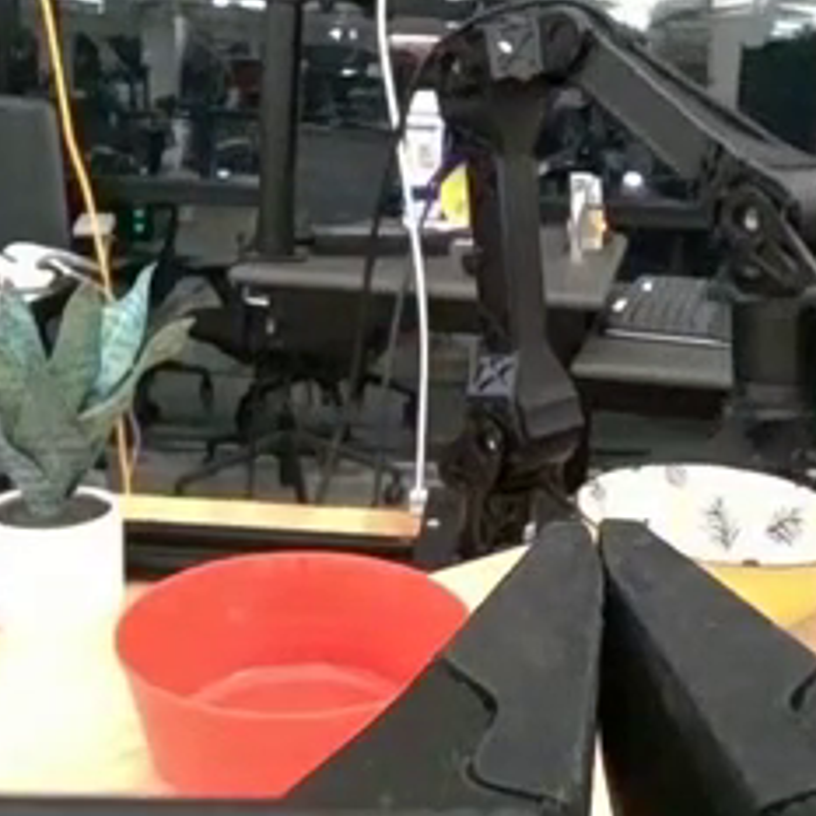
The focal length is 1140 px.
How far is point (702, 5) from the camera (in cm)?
356.3
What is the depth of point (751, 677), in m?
0.07
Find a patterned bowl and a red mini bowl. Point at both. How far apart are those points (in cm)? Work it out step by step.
Patterned bowl: at (751, 523), depth ~ 53.2 cm
Red mini bowl: at (278, 642), depth ~ 44.5 cm
Offset across the image ~ 20.9 cm
Depth offset = 53.2 - 44.5 = 8.7 cm
Distance = sqrt(offset across the image**2 + depth offset**2) = sqrt(20.9**2 + 8.7**2) = 22.6 cm
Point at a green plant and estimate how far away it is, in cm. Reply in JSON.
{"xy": [50, 393], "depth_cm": 78.8}
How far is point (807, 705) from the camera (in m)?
0.07
